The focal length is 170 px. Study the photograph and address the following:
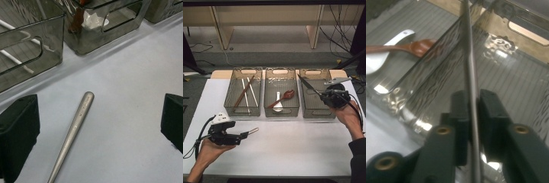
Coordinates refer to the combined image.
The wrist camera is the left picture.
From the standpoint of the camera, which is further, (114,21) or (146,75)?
(114,21)

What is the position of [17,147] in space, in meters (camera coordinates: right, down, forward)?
(-0.032, 0.024, 0.070)

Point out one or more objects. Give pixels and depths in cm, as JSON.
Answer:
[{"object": "silver utensil handle", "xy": [76, 124], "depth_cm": 18.8}]

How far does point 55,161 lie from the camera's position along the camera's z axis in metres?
0.164

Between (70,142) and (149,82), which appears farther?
(149,82)

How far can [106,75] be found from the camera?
0.238m

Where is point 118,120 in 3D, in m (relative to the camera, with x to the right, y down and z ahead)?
(0.032, 0.035, 0.200)

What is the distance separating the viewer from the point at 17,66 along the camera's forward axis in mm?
182

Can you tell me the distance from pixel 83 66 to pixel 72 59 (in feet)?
0.064

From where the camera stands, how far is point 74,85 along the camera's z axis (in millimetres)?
219

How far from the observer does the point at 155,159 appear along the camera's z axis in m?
0.181

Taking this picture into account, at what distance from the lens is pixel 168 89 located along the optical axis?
0.242 m

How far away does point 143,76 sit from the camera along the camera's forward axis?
0.248 m

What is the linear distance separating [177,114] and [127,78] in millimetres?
160

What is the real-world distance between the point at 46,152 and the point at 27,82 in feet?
0.306

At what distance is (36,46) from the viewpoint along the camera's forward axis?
0.245 metres

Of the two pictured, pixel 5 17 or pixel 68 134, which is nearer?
pixel 68 134

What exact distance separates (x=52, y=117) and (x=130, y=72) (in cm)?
13.3
